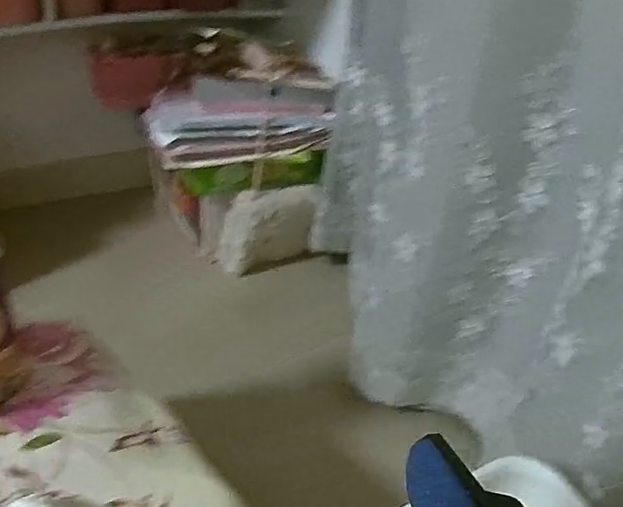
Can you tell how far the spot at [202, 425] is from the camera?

around 67.4 centimetres

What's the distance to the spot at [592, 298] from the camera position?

around 45.0 centimetres

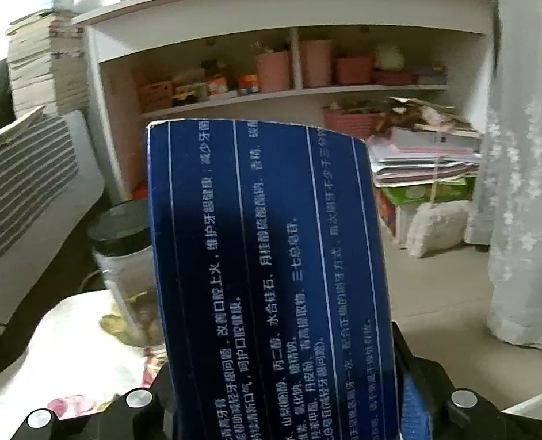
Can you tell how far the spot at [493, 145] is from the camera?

around 73.4 centimetres

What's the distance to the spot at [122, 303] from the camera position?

around 37.8 centimetres

